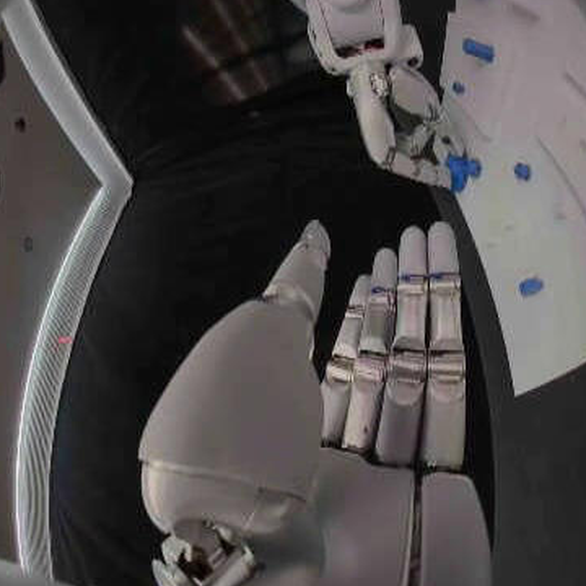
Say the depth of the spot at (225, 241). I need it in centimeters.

94.9 cm

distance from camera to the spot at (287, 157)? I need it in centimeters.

116.5 cm

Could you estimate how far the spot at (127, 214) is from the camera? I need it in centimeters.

122.3 cm

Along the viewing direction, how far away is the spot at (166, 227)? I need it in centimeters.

108.6 cm

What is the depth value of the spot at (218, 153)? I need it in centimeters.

134.5 cm

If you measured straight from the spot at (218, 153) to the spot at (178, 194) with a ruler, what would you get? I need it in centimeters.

35.9 cm

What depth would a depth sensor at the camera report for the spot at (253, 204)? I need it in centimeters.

102.3 cm

